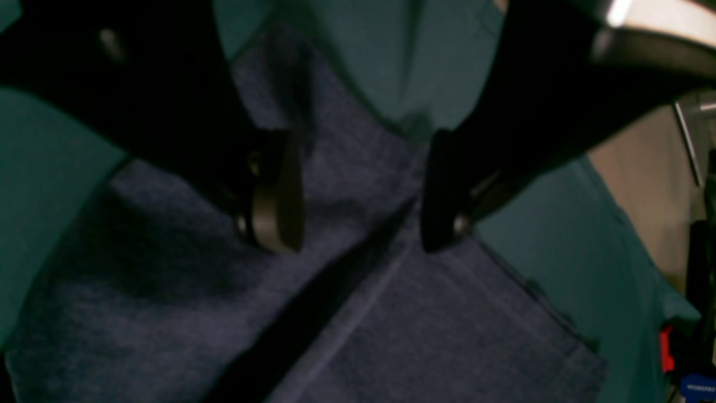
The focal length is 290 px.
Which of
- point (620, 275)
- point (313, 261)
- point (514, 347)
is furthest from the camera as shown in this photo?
point (620, 275)

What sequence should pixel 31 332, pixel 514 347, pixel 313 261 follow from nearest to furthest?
pixel 31 332 < pixel 313 261 < pixel 514 347

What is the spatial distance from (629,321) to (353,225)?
34.9 cm

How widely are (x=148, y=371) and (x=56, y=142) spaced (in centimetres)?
9.1

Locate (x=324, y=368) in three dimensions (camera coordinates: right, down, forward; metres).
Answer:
(-0.016, 0.082, 0.145)

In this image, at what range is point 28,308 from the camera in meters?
0.095

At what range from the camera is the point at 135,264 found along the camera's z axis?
0.112 metres

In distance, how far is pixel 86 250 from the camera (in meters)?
0.106

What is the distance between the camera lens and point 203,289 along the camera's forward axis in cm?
12.4

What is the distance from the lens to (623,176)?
0.339 meters

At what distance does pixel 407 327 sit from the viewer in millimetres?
174

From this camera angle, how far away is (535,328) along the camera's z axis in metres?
0.230

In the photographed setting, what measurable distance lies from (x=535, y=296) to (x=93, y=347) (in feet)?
0.873

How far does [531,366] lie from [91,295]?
0.270 metres

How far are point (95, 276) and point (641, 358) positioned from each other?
19.31 inches

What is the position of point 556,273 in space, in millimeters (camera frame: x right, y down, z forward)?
(170, 62, 255)

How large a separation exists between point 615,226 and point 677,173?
26.0 cm

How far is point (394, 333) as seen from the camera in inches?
6.66

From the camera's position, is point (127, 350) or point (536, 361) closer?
point (127, 350)

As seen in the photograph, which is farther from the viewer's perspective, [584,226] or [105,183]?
[584,226]

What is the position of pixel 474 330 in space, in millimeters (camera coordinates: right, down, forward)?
(79, 88, 200)

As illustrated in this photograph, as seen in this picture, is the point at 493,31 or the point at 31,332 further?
the point at 493,31

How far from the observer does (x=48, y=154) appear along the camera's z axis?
106mm
